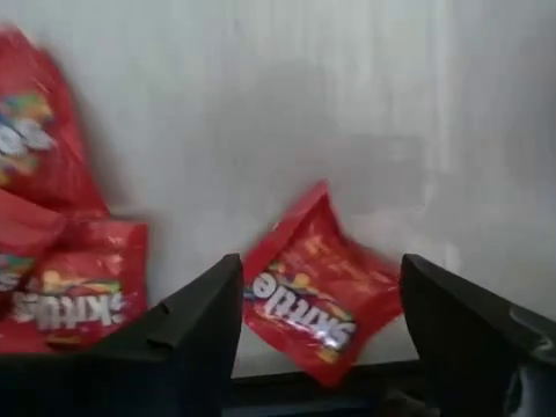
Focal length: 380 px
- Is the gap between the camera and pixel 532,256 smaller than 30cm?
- Yes
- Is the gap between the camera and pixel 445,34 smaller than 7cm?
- No
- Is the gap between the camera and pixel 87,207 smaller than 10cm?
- No
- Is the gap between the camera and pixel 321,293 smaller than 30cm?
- Yes
